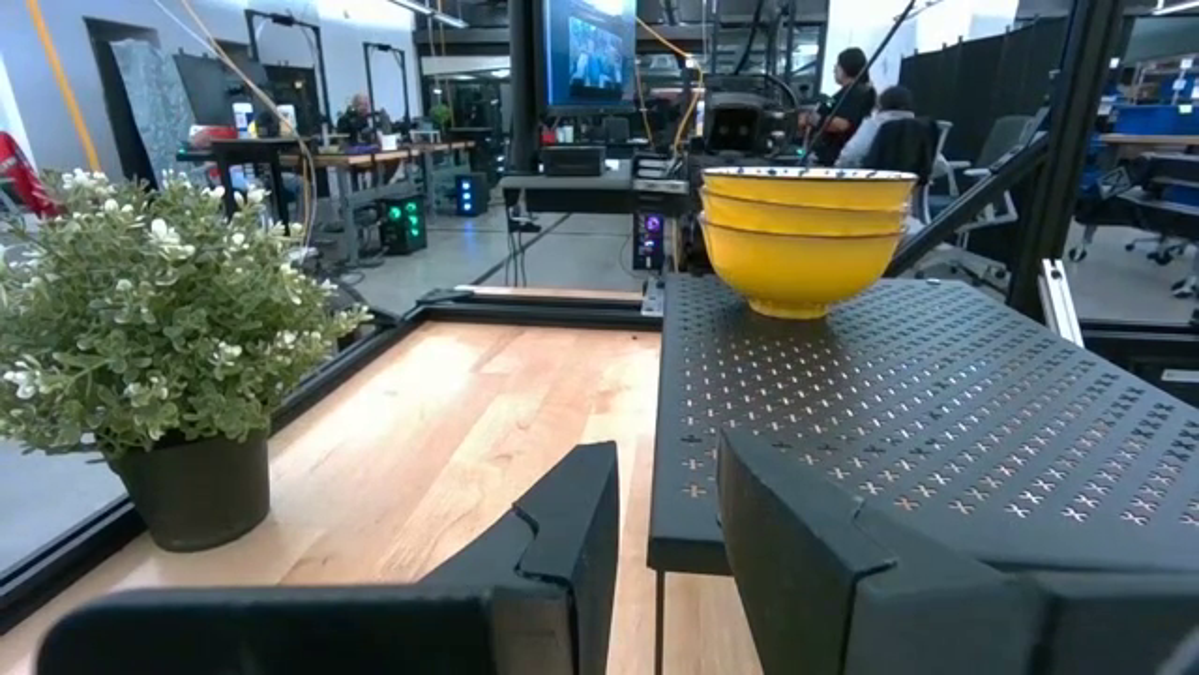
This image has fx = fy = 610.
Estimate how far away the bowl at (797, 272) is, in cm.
34.0
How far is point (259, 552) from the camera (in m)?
0.378
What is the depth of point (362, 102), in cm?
378.1
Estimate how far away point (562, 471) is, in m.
0.086
